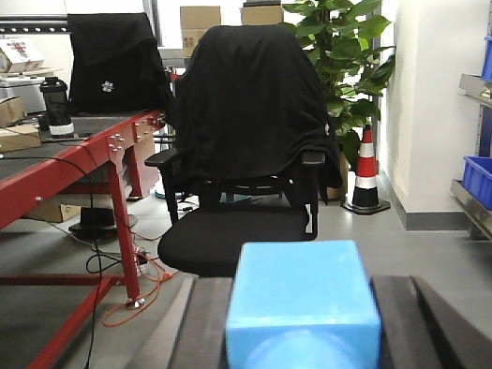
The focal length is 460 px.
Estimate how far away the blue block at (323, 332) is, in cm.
8.4
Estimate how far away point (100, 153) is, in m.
1.653
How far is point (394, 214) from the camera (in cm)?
291.0
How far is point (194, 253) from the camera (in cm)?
154.9
